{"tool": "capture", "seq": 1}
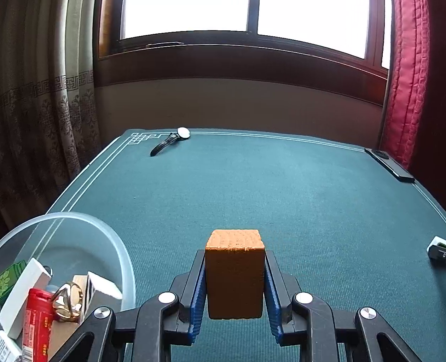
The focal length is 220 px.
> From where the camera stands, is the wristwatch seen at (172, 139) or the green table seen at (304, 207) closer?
the green table
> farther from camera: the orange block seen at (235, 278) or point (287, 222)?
point (287, 222)
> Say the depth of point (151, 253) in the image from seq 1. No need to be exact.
approx. 216 millimeters
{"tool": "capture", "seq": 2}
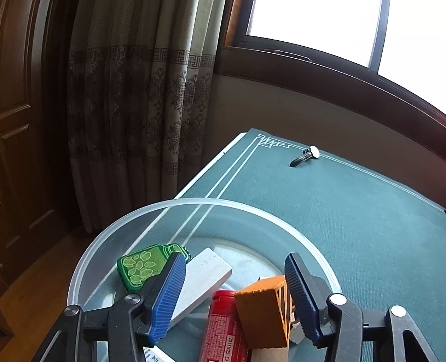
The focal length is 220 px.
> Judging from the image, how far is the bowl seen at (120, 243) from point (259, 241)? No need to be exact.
approx. 148 millimeters
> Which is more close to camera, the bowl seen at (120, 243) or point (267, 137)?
the bowl seen at (120, 243)
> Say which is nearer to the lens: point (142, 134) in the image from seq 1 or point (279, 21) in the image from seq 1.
point (142, 134) in the image from seq 1
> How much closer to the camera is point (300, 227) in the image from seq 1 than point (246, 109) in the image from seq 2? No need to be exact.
502 millimeters
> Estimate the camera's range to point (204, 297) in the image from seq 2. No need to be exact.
approx. 153 millimeters
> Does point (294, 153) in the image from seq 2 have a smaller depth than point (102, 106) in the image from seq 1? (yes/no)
yes
